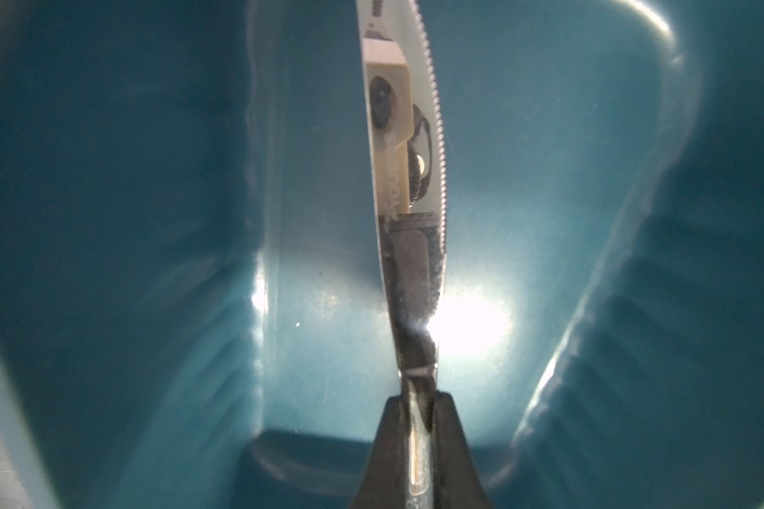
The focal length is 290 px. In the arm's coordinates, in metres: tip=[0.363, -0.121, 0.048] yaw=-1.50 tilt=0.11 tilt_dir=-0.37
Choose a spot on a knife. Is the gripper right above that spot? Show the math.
Knife: at (410, 198)
Spot straight below the gripper: (405, 343)
Gap right in the picture ≈ 0.000 m
Gap up in the picture ≈ 0.068 m
Picture right, in the arm's axes = (cos(yaw), sin(yaw)) = (cos(-1.50), sin(-1.50)) = (0.071, -0.997)
Picture up, in the arm's axes = (-sin(yaw), cos(yaw)) = (0.997, 0.071)
Move = gap right · picture right + gap up · picture up = 0.000 · (0.071, -0.997) + 0.068 · (0.997, 0.071) = (0.068, 0.005) m
Goal = tip + move = (0.363, -0.121) + (0.068, 0.005) = (0.431, -0.116) m
Distance to move = √(0.068² + 0.005²) = 0.068 m
Lined up (within 0.02 m)? 0.068 ≥ 0.02, so no
